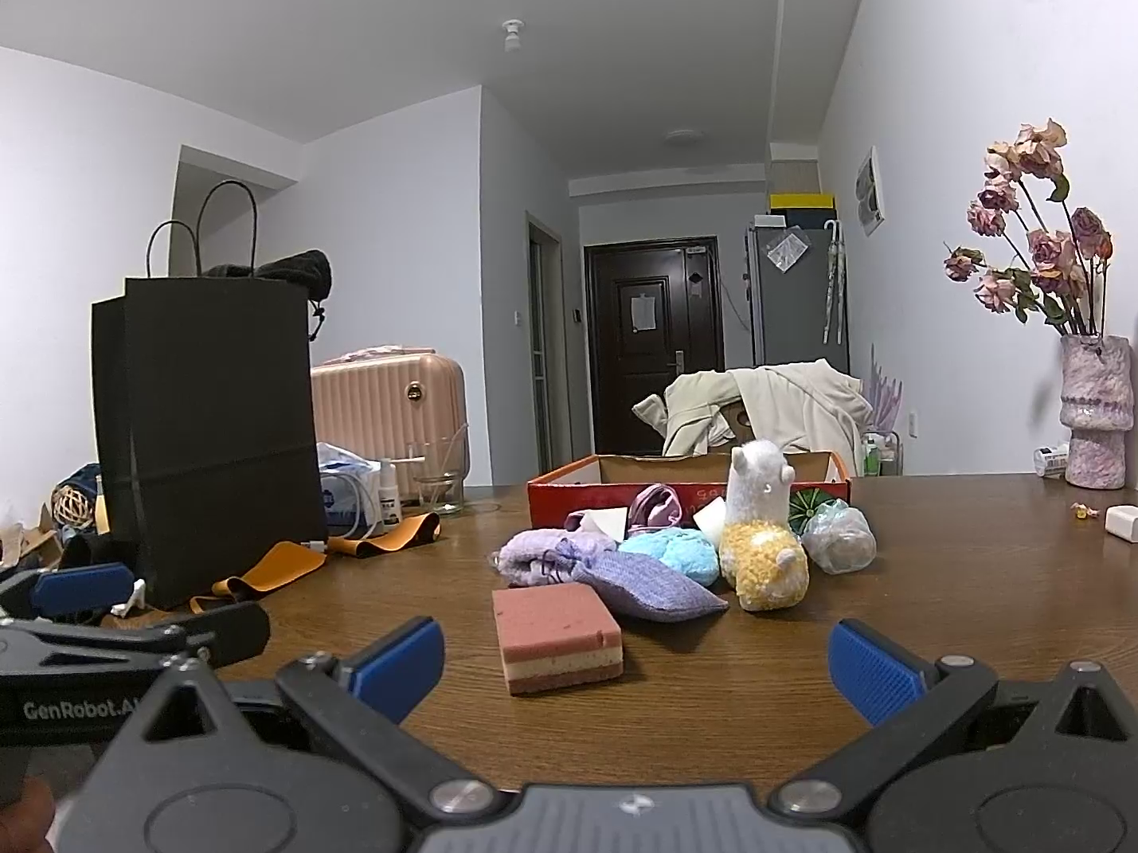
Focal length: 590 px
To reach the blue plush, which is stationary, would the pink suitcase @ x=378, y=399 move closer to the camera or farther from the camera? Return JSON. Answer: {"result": "closer"}
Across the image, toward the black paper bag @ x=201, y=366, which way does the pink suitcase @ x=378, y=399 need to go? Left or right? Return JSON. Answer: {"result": "left"}
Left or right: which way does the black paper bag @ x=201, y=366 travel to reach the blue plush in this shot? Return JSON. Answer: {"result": "right"}
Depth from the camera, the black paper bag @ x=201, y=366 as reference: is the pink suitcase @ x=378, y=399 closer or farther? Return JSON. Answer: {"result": "farther"}
